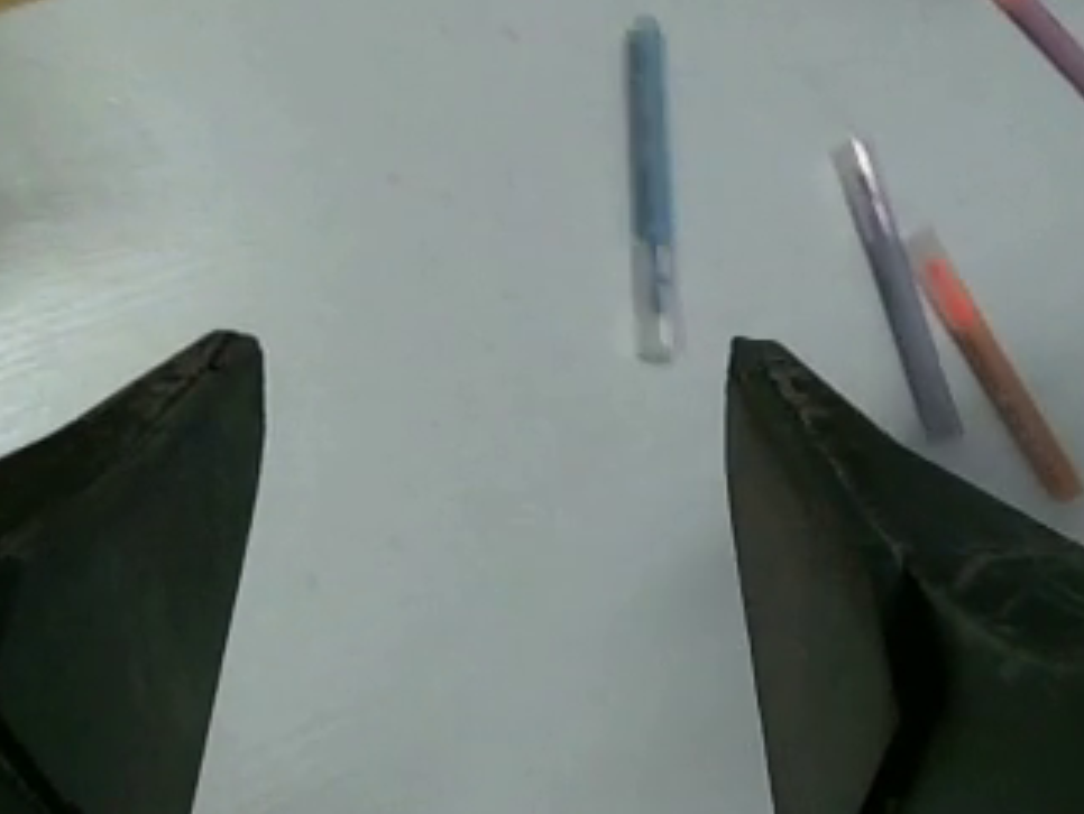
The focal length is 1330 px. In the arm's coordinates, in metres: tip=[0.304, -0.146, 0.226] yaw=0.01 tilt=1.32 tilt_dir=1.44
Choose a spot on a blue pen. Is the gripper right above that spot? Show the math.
Blue pen: at (648, 45)
Going straight down, the gripper lands at: (89, 582)
Error right in the image ≈ 0.161 m
Error up in the image ≈ 0.189 m
Image right, in the arm's axes = (cos(yaw), sin(yaw)) = (cos(0.01), sin(0.01)) = (1.000, 0.010)
Image up, in the arm's axes = (-sin(yaw), cos(yaw)) = (-0.010, 1.000)
Move = error right × image right + error up × image up = 0.161 × (1.000, 0.010) + 0.189 × (-0.010, 1.000) = (0.159, 0.191) m
Target = tip + move = (0.304, -0.146) + (0.159, 0.191) = (0.463, 0.045) m
Length of the move = √(0.159² + 0.191²) = 0.249 m
Lined up (within 0.02 m)? 0.249 ≥ 0.02, so no
